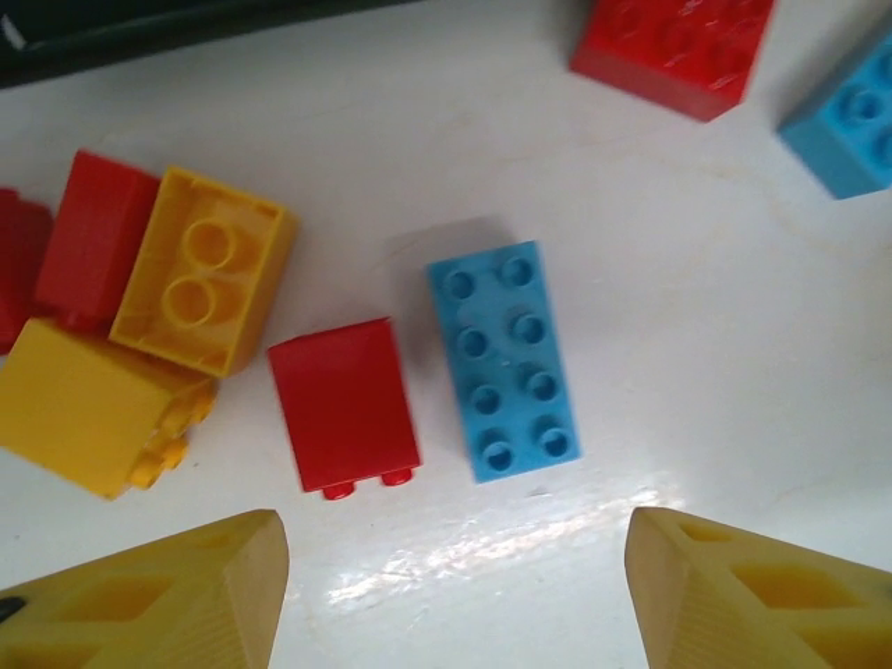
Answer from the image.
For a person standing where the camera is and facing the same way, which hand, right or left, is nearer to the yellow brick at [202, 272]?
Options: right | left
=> left
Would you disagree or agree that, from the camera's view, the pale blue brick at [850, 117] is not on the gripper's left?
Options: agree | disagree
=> agree
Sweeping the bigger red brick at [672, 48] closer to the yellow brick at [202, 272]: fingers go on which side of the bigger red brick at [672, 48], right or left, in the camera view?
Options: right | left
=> right
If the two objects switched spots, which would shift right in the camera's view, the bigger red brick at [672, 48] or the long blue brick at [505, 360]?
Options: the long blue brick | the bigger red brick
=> the long blue brick
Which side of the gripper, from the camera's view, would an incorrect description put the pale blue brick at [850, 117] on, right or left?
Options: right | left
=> left
